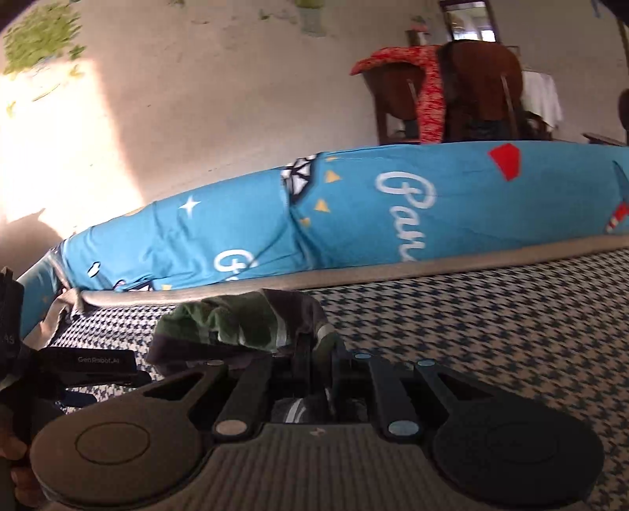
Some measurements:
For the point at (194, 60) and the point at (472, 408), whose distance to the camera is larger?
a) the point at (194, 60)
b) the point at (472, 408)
a

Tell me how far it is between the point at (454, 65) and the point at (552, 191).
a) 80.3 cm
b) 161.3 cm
a

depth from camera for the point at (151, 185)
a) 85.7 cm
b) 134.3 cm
a

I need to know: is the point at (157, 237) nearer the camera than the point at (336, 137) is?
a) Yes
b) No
a

